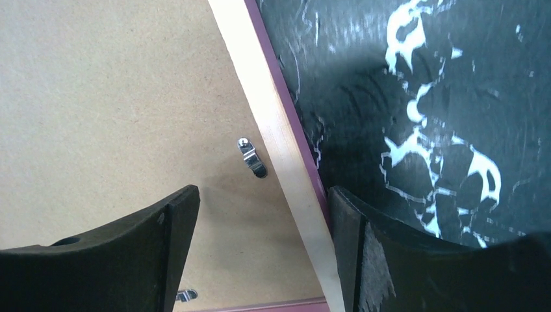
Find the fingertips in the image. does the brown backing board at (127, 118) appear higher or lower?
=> Higher.
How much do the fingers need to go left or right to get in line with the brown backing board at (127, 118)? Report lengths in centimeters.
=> Left by 8.1 centimeters.
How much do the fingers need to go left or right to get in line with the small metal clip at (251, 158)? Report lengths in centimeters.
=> Left by 0.5 centimeters.
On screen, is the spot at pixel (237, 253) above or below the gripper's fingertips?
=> Below.
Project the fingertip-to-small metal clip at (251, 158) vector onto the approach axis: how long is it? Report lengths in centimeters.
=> 1.7 centimeters.
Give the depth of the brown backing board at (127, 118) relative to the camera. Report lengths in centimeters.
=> 16.8 centimeters.
